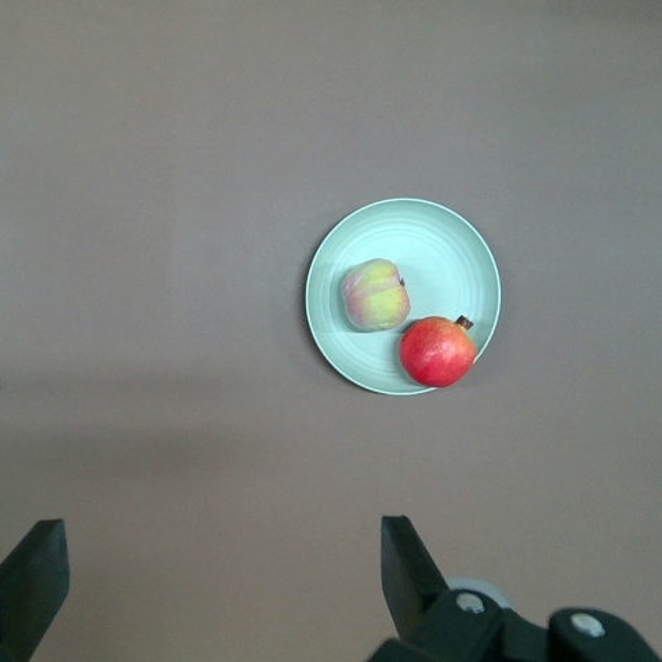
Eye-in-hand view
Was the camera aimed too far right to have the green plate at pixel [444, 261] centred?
no
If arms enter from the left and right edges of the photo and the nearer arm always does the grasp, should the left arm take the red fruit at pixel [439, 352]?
no
